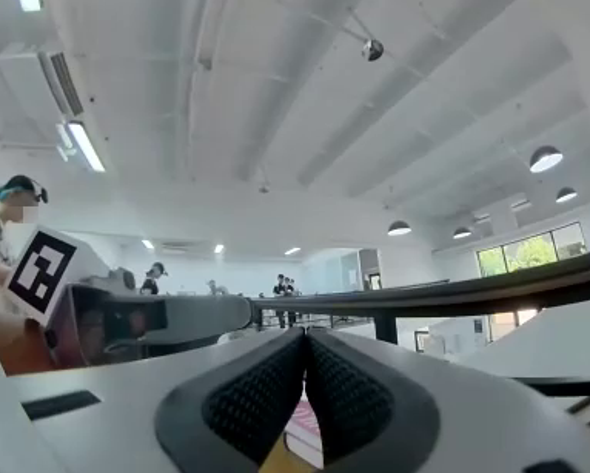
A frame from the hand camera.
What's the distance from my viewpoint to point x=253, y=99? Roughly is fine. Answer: Its depth is about 281 centimeters.
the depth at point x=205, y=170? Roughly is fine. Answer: It's about 429 centimeters away.
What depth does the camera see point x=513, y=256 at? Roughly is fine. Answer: 508 centimeters or so.
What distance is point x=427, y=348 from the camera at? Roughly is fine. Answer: Its depth is about 762 centimeters.
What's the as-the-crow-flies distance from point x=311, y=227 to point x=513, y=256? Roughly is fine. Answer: About 584 centimeters, straight-line.
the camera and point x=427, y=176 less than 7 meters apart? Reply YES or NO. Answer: YES
